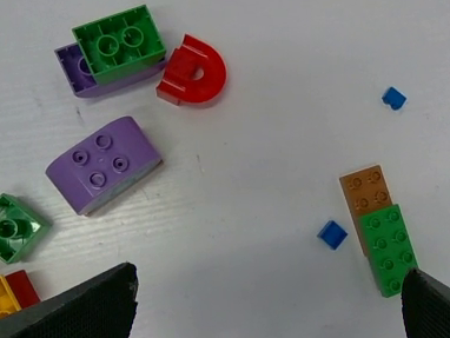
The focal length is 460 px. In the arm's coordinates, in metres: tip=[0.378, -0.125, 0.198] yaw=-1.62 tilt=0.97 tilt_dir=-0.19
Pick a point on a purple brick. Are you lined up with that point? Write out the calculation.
Purple brick: pixel (116, 157)
Where the gripper would land, going straight down: (225, 262)
Offset right in the image: about -0.069 m
Offset up in the image: about 0.062 m
Image right, in the arm's axes = (cos(yaw), sin(yaw)) = (cos(-1.62), sin(-1.62)) = (-0.049, -0.999)
Image up, in the arm's axes = (-sin(yaw), cos(yaw)) = (0.999, -0.049)
Move = offset right * image right + offset up * image up = -0.069 * (-0.049, -0.999) + 0.062 * (0.999, -0.049) = (0.065, 0.066) m
Goal = tip + move = (0.378, -0.125) + (0.065, 0.066) = (0.443, -0.059) m
Distance to move = sqrt(0.065^2 + 0.066^2) = 0.093 m
Lined up (within 0.02 m)? 0.093 >= 0.02, so no
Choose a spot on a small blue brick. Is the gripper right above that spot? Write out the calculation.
Small blue brick: pixel (332, 233)
Where the gripper would land, going straight down: (225, 262)
Offset right in the image: about 0.079 m
Offset up in the image: about 0.023 m
Image right, in the arm's axes = (cos(yaw), sin(yaw)) = (cos(-1.62), sin(-1.62)) = (-0.049, -0.999)
Image up, in the arm's axes = (-sin(yaw), cos(yaw)) = (0.999, -0.049)
Move = offset right * image right + offset up * image up = 0.079 * (-0.049, -0.999) + 0.023 * (0.999, -0.049) = (0.019, -0.080) m
Goal = tip + move = (0.378, -0.125) + (0.019, -0.080) = (0.397, -0.205) m
Distance to move = sqrt(0.019^2 + (-0.080)^2) = 0.082 m
Lined up (within 0.02 m)? 0.082 >= 0.02, so no
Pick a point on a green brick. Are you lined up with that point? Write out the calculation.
Green brick: pixel (120, 44)
Where the gripper would land, going straight down: (225, 262)
Offset right in the image: about -0.072 m
Offset up in the image: about 0.137 m
Image right, in the arm's axes = (cos(yaw), sin(yaw)) = (cos(-1.62), sin(-1.62)) = (-0.049, -0.999)
Image up, in the arm's axes = (-sin(yaw), cos(yaw)) = (0.999, -0.049)
Move = offset right * image right + offset up * image up = -0.072 * (-0.049, -0.999) + 0.137 * (0.999, -0.049) = (0.140, 0.065) m
Goal = tip + move = (0.378, -0.125) + (0.140, 0.065) = (0.518, -0.060) m
Distance to move = sqrt(0.140^2 + 0.065^2) = 0.154 m
Lined up (within 0.02 m)? 0.154 >= 0.02, so no
